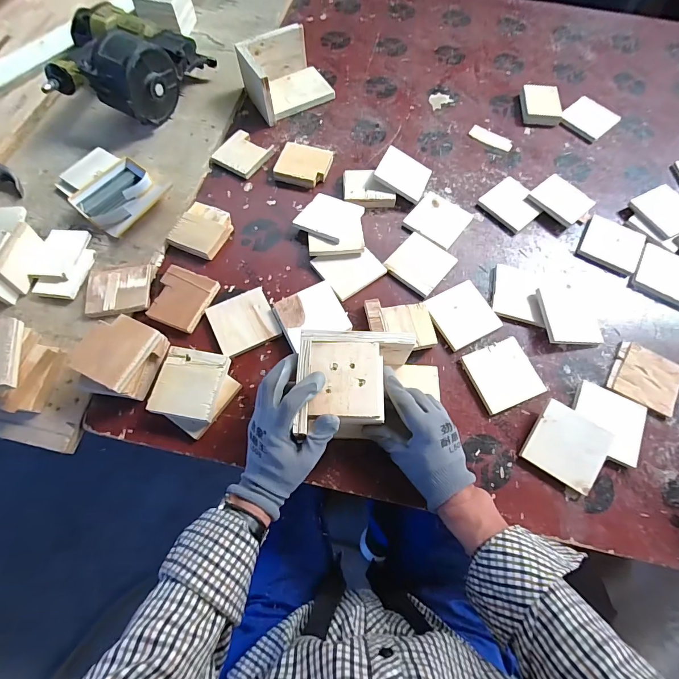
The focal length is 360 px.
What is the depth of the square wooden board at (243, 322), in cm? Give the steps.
Edges: (214, 335), (271, 309)
Physical size ≈ 9.6 cm
Size in the image = √((271 - 214)² + (335 - 309)²) = 63 px
Distance = focal length · physical size / size in the image = 360 · 9.6 / 63 = 54.9 cm
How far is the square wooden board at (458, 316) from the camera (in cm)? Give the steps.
Edges: (436, 328), (486, 301)
Physical size ≈ 8.7 cm
Size in the image = √((486 - 436)² + (328 - 301)²) = 57 px
Distance = focal length · physical size / size in the image = 360 · 8.7 / 57 = 54.9 cm
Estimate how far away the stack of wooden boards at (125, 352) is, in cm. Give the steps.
Edges: (75, 345), (152, 382)
Physical size ≈ 11.6 cm
Size in the image = √((152 - 75)² + (382 - 345)²) = 85 px
Distance = focal length · physical size / size in the image = 360 · 11.6 / 85 = 49.1 cm
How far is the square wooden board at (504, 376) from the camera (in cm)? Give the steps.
Edges: (487, 346), (519, 404)
Physical size ≈ 9.6 cm
Size in the image = √((519 - 487)² + (404 - 346)²) = 66 px
Distance = focal length · physical size / size in the image = 360 · 9.6 / 66 = 52.4 cm
